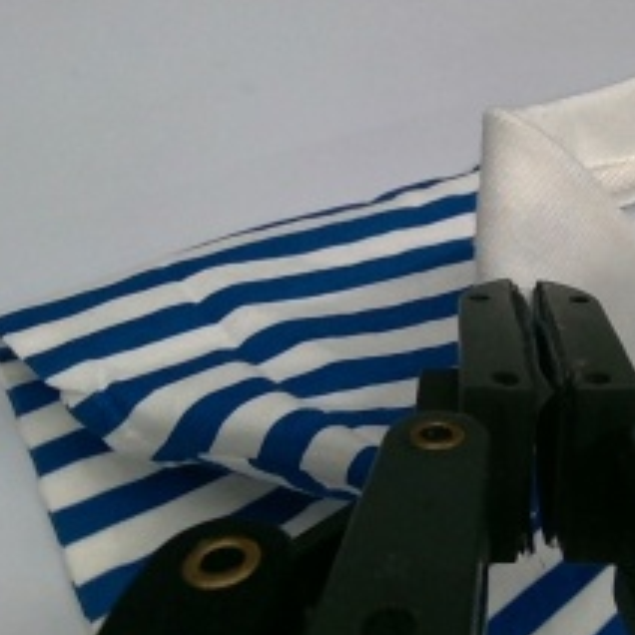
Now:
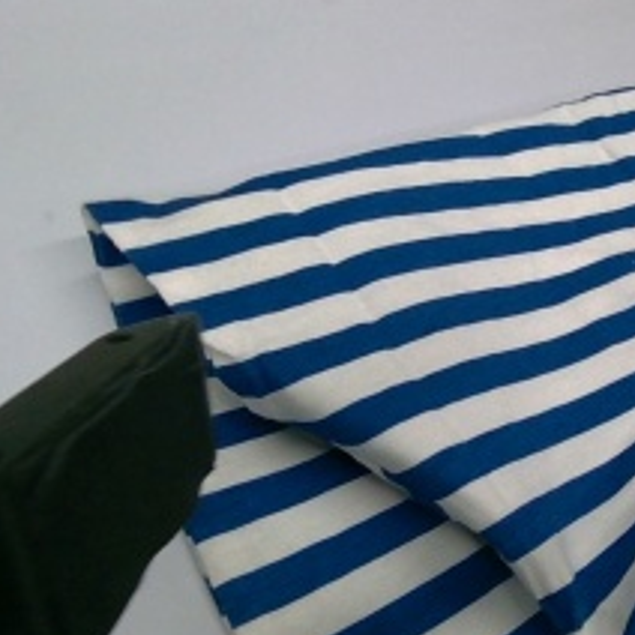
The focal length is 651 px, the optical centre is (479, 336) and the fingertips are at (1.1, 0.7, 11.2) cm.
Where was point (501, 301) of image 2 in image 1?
[381, 318]
